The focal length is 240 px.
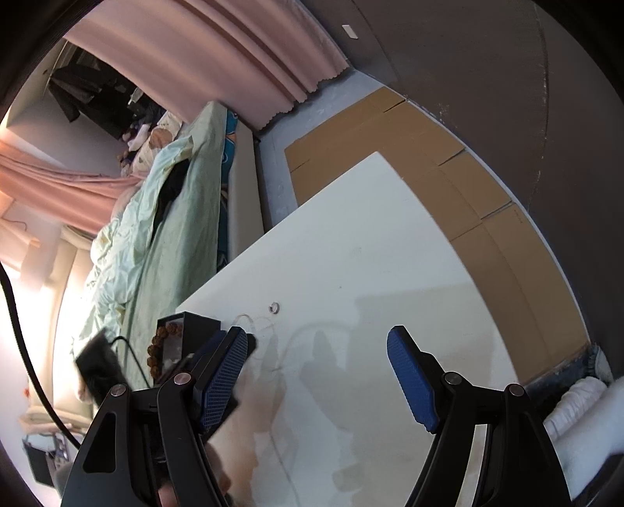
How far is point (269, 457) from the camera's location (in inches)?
7.76

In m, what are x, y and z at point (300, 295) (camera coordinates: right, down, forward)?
(-0.015, 0.028, 0.248)

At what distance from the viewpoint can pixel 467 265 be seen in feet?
1.74

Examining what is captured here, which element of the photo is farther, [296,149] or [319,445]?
[296,149]

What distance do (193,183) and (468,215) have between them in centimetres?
83.7

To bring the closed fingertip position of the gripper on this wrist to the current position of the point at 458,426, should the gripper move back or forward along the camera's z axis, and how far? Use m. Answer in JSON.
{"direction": "back", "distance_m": 0.079}

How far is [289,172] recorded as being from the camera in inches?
43.99

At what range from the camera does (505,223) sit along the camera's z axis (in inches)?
19.27

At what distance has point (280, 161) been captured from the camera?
1203 millimetres

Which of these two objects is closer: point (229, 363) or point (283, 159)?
point (229, 363)

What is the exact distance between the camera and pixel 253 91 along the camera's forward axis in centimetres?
114.2

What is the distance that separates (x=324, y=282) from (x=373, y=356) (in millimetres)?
87

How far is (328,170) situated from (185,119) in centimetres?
109.8

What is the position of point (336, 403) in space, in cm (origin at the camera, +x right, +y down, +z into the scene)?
(1.9, 11.7, 18.6)

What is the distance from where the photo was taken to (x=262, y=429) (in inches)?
8.51

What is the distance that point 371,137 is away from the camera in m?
0.88

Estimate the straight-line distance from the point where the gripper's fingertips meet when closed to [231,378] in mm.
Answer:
55

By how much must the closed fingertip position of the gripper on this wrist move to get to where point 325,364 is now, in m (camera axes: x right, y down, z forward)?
(0.008, 0.050, 0.076)

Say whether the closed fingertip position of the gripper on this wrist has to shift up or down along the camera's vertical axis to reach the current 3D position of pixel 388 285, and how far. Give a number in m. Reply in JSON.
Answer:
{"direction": "up", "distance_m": 0.022}

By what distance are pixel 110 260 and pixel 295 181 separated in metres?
1.08

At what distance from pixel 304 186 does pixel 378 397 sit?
962 millimetres

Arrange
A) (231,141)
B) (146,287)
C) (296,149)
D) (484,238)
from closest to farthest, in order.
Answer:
(484,238), (146,287), (231,141), (296,149)

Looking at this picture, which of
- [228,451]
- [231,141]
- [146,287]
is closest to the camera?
[228,451]

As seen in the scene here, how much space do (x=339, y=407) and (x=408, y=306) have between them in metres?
0.10

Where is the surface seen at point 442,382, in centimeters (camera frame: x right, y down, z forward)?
(4.6, 4.2, 7.2)

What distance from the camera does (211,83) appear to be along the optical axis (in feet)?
3.39

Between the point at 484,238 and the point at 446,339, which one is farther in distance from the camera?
the point at 484,238
